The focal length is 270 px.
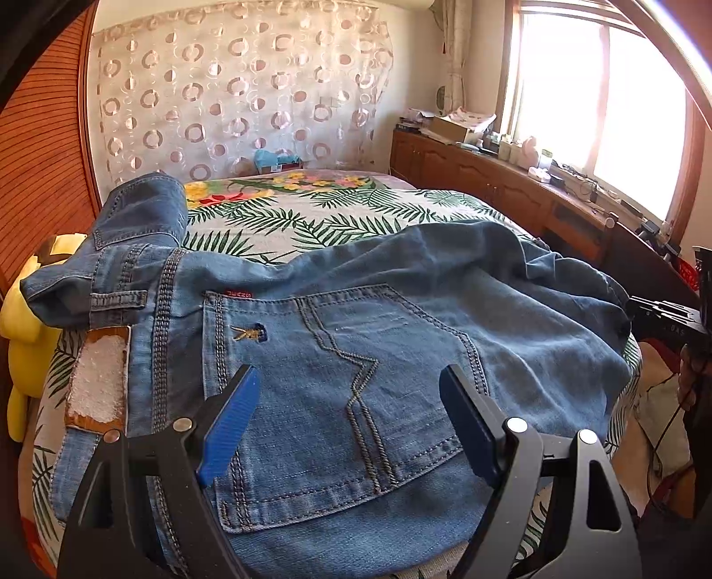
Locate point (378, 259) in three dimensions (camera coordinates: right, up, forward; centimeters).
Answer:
(2.2, 3.1, 21.4)

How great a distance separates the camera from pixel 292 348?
0.150 m

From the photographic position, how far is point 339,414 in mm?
124

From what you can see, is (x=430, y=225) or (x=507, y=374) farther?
(x=430, y=225)

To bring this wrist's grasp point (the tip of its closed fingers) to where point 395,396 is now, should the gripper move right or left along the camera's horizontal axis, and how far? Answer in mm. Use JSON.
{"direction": "right", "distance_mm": 24}

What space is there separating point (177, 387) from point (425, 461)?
0.430ft

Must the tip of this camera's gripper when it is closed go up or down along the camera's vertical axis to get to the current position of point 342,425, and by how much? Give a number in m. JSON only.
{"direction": "down", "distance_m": 0.024}

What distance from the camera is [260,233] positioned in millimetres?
297

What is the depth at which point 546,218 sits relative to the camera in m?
1.018

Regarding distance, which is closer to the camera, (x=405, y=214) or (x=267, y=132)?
(x=405, y=214)

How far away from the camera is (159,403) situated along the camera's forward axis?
113 millimetres

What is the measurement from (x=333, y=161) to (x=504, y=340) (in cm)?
203.8

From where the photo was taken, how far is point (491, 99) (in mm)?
1345

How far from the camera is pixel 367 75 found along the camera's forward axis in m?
1.507

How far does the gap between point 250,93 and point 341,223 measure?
5.738 ft

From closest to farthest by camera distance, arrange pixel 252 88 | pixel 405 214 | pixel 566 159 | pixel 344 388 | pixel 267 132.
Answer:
pixel 344 388, pixel 405 214, pixel 566 159, pixel 252 88, pixel 267 132

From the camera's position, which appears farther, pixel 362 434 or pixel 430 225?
pixel 430 225

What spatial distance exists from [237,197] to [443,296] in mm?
1046

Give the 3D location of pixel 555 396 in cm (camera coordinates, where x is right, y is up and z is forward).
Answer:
(12.9, -6.1, 12.8)

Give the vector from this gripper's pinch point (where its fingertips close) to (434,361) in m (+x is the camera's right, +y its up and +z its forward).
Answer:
(0.051, -0.002, 0.025)

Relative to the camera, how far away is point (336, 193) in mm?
408

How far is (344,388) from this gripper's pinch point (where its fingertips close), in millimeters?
12

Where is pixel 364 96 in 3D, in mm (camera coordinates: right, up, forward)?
(108, 1475, 1612)

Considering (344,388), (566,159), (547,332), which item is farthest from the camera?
(566,159)

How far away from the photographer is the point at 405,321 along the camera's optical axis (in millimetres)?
179

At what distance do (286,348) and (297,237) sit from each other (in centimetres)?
17.6

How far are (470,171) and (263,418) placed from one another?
1674mm
